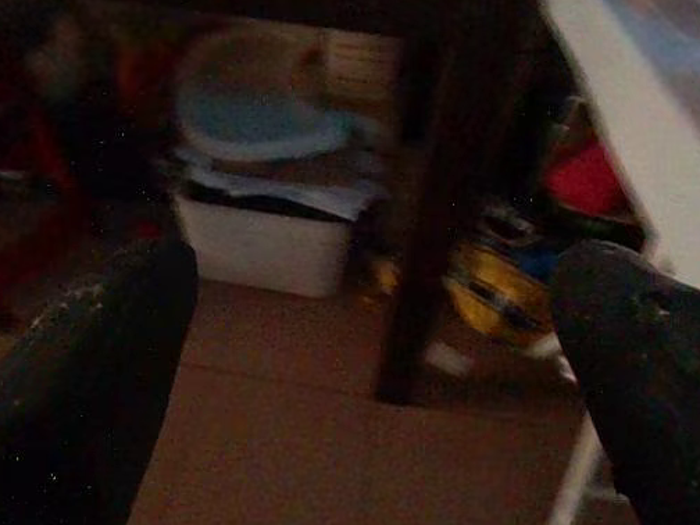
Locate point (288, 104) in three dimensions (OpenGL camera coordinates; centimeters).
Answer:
(-10.3, 26.4, -93.9)

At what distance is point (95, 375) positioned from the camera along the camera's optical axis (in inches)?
2.54

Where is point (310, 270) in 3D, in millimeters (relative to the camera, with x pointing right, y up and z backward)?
(-65, -13, -940)

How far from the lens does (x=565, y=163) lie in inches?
36.02

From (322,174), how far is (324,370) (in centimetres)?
30.7

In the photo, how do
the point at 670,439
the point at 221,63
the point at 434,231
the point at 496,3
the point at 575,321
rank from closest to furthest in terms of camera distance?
the point at 670,439 < the point at 575,321 < the point at 496,3 < the point at 434,231 < the point at 221,63

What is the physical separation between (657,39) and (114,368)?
1.059 ft

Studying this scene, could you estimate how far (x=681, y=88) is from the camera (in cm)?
25.0

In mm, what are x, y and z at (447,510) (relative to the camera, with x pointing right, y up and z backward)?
(133, -336, -782)

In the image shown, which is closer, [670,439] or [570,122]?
[670,439]

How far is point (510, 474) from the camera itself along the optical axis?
32.46 inches

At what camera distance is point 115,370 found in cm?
6.8

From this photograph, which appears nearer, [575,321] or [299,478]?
[575,321]

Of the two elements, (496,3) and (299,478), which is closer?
(496,3)

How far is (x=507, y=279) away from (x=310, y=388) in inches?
13.57

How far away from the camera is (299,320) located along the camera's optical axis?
957 millimetres

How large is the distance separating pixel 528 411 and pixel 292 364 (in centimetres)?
37.5

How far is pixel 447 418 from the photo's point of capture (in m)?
0.873

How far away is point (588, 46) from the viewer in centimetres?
34.0

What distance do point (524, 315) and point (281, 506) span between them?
44.9 cm

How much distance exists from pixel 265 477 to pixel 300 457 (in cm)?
5.5

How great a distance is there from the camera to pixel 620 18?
1.044ft

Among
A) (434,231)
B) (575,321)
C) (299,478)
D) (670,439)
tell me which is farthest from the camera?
(299,478)
